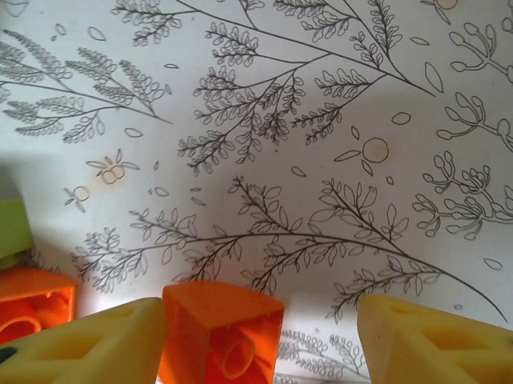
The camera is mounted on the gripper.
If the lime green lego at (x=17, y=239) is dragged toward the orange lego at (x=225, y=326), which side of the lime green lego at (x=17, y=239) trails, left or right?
left

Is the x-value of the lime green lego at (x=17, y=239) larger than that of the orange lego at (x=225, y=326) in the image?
no

